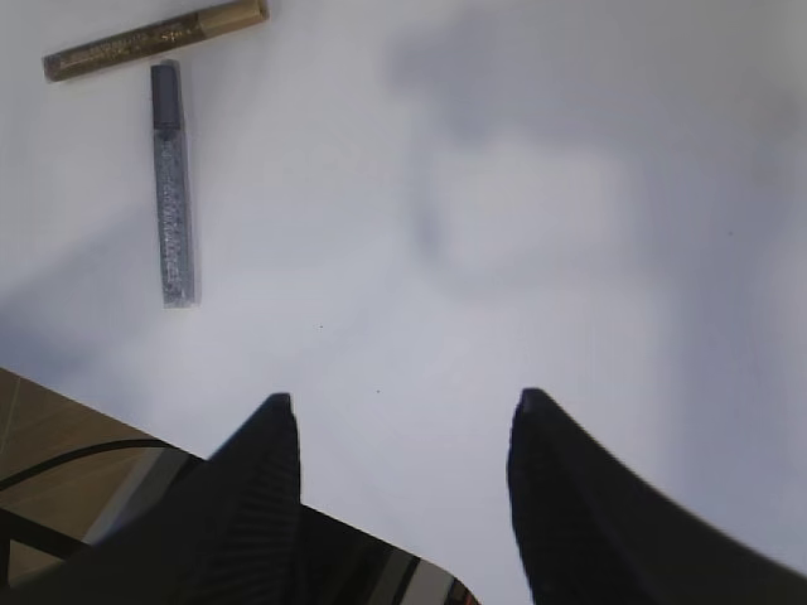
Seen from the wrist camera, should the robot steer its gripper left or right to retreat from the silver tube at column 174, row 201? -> right
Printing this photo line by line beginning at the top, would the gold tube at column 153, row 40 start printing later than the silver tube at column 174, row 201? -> no
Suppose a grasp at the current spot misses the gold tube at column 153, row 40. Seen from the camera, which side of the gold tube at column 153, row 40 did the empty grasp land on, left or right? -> right
